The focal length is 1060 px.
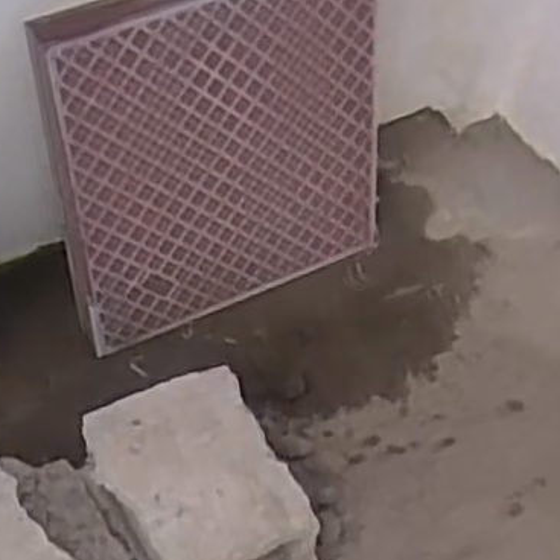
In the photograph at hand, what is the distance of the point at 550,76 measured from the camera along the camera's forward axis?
133.8 centimetres

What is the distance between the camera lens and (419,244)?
1351 mm

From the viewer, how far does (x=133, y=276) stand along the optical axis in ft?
3.798

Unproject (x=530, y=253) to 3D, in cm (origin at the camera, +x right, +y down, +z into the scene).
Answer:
(30.4, -3.2, 135.7)

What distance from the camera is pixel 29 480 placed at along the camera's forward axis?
0.960 metres

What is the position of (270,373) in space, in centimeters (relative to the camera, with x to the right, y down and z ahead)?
(-1.2, 10.8, 123.0)

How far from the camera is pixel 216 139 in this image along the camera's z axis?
1.132 metres

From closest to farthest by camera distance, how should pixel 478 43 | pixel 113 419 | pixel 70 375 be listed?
pixel 113 419
pixel 70 375
pixel 478 43

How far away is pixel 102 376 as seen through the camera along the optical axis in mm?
1180

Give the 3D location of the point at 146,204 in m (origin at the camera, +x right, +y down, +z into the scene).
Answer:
(-0.141, -0.080, 1.120)

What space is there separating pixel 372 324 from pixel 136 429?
1.345 ft

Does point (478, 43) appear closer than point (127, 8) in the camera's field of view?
No

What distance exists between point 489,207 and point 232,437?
0.580 metres

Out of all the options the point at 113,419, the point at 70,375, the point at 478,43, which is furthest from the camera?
the point at 478,43

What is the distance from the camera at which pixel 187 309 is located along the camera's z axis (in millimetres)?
1220

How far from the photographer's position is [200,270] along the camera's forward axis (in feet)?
3.946

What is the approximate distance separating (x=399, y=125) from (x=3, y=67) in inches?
22.88

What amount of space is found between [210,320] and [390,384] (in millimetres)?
216

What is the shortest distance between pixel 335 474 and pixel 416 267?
340 mm

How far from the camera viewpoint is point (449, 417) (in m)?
1.175

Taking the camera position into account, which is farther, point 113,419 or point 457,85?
point 457,85

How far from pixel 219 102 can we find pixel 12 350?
1.448 feet

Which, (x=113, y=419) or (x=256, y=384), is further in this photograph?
(x=256, y=384)
